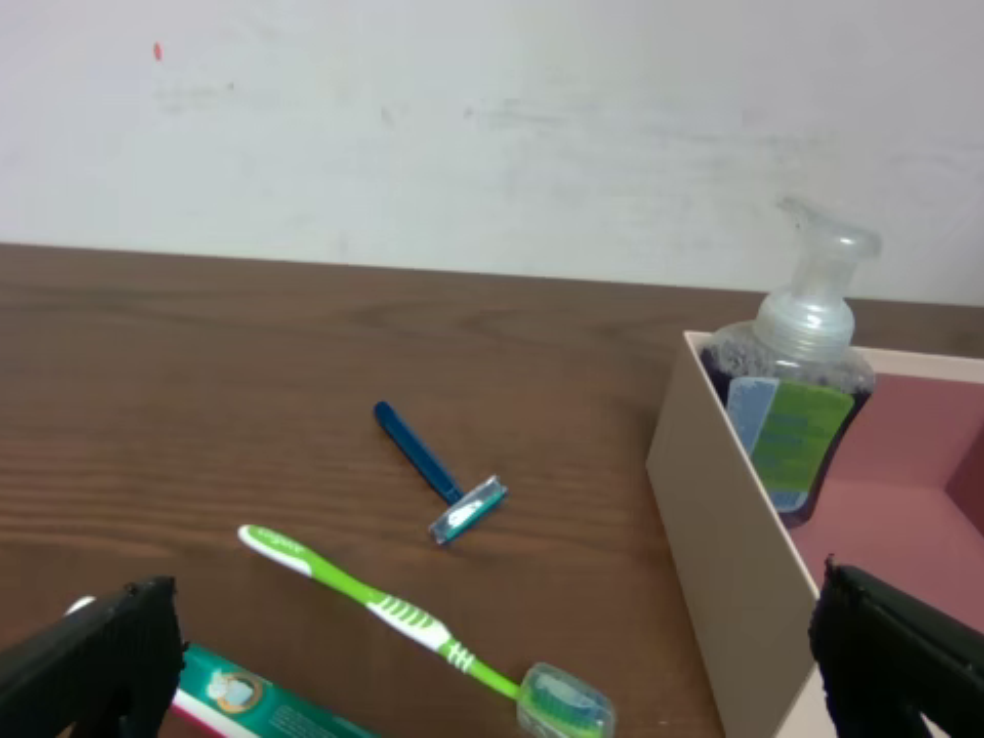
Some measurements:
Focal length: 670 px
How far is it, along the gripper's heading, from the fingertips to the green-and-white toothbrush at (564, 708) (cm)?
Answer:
Around 9.1 centimeters
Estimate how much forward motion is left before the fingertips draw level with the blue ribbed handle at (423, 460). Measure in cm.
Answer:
Around 23.9 centimeters
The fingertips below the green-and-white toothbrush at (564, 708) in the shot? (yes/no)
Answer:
No
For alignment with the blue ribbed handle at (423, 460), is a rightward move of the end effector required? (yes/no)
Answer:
No
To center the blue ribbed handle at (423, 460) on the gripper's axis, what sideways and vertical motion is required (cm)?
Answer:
Left 3.4 centimeters, then down 13.4 centimeters
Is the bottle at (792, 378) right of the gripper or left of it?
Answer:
Right
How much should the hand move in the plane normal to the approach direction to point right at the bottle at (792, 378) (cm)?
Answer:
Right 14.1 centimeters, then down 6.5 centimeters
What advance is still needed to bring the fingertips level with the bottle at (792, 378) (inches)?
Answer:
Around 7.9 inches
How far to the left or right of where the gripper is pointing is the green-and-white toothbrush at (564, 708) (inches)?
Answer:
Right 1.1 inches
